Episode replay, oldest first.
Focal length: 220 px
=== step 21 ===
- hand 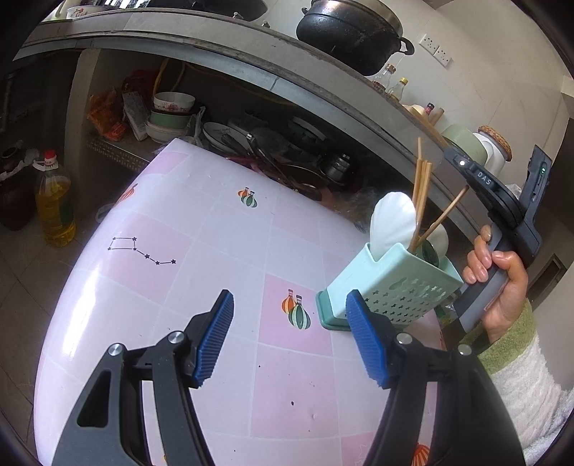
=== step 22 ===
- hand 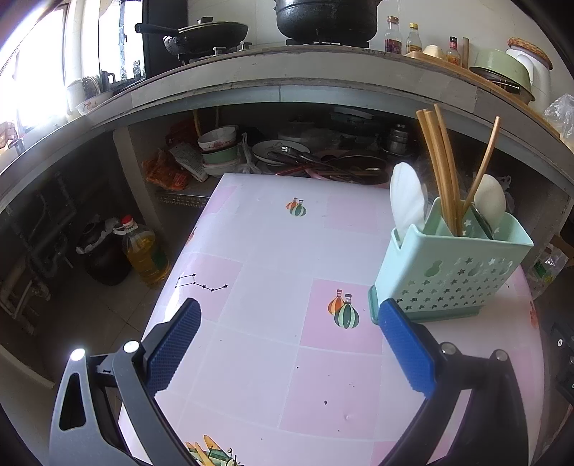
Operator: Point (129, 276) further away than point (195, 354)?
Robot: yes
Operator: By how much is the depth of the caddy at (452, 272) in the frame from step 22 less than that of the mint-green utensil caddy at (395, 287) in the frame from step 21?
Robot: 5.3 centimetres
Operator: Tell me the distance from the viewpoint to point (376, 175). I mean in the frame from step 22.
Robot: 61.4 centimetres
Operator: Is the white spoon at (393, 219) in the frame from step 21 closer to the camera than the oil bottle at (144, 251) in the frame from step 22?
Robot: yes
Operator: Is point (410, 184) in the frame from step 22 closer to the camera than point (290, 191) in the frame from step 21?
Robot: yes
